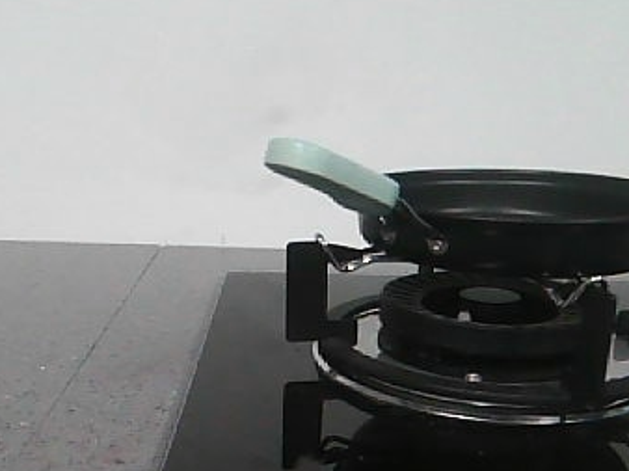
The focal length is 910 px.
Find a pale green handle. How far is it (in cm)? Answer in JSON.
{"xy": [365, 190], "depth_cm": 36.6}
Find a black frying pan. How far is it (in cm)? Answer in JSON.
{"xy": [542, 226], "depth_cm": 37.4}
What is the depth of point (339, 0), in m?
0.669
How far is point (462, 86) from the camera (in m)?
0.689
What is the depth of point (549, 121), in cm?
69.7
